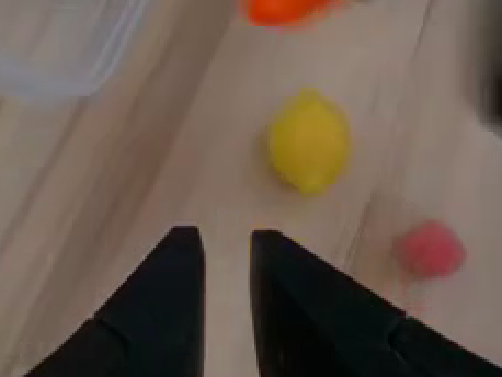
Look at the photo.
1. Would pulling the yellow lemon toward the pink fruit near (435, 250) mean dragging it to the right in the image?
Yes.
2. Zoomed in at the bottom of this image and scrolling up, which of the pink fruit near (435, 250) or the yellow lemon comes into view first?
The pink fruit.
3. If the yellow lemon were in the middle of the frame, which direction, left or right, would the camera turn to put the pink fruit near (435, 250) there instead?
Right.
